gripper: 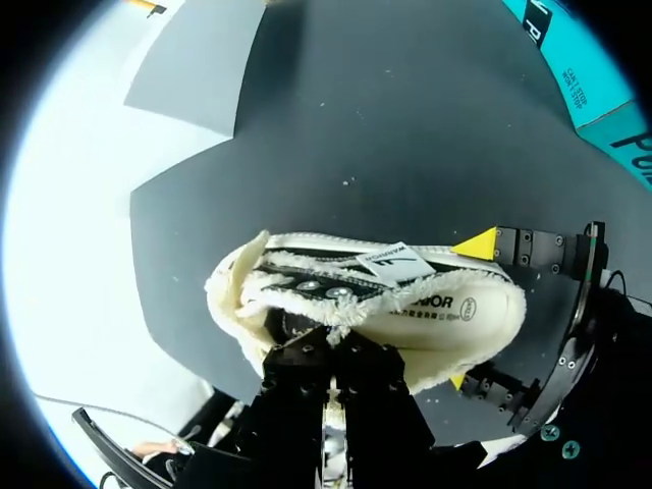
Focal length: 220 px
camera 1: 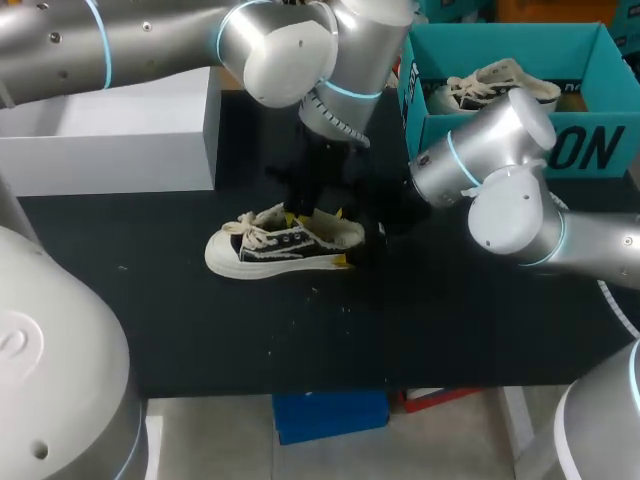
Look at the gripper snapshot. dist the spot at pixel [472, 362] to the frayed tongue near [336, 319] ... 11.0cm
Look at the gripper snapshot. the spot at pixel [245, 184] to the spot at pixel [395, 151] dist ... 14.6cm
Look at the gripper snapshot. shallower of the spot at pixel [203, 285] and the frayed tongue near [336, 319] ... The frayed tongue near [336, 319]
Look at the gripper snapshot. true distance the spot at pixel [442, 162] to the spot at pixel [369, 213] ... 7.4cm
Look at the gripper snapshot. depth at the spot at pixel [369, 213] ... 16.8cm
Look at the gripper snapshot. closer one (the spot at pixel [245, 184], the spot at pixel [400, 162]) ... The spot at pixel [400, 162]
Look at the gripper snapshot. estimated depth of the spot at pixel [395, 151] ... 15.4cm
